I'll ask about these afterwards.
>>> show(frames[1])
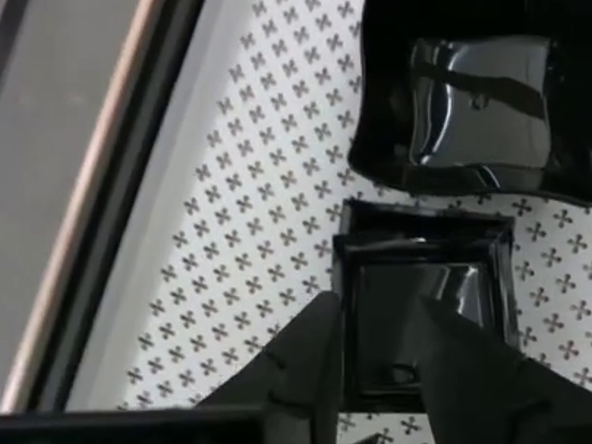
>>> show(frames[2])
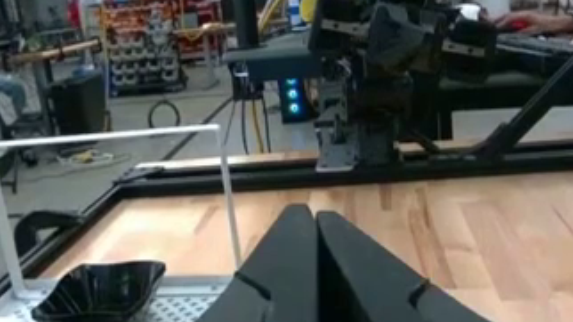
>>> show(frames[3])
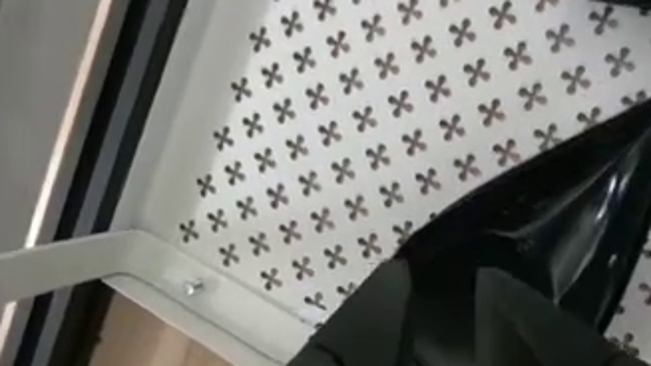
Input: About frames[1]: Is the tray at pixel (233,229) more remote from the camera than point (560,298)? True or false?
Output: True.
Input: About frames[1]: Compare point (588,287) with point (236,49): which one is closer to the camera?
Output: point (588,287)
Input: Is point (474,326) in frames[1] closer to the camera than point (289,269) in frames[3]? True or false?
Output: True.
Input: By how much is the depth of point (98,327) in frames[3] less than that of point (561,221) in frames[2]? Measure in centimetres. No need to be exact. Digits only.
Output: 34
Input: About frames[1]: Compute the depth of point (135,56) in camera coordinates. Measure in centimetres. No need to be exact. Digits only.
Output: 22
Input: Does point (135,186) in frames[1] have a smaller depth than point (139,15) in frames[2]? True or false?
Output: True.
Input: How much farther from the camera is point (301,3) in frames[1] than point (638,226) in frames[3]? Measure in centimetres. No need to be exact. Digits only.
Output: 8
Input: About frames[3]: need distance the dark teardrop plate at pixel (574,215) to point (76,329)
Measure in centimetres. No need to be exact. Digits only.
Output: 17
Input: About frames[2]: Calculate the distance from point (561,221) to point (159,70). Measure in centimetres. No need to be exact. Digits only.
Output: 421
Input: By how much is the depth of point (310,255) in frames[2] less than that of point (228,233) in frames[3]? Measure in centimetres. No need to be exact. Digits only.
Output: 12
